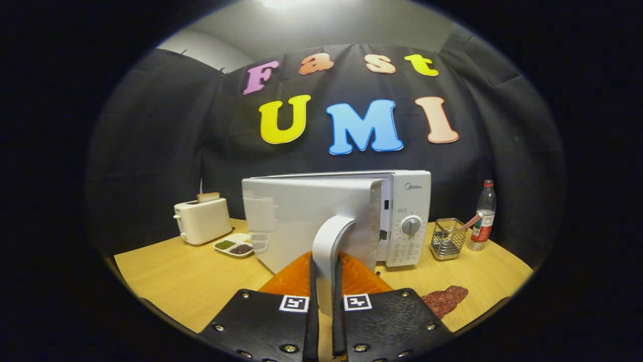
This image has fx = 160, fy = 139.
Input: Depth reading at the toaster at 202,220? (Unit: millimeters) Just the number.
Output: 428
Input: Depth reading at the orange mat at 296,279? (Unit: millimeters) Just the number.
Output: 89
Input: Depth reading at the microwave at 351,216? (Unit: millimeters) Just the number.
Output: 129
Input: Depth reading at pixel 360,81? (Unit: millimeters) Just the number.
Output: 675
Input: Depth reading at pixel 454,160? (Unit: millimeters) Just the number.
Output: 535
Input: Depth reading at the small divided dish at 234,245? (Unit: millimeters) Just the number.
Output: 422
Input: does pixel 351,165 sit closer to the lens than pixel 220,263 does
Output: No
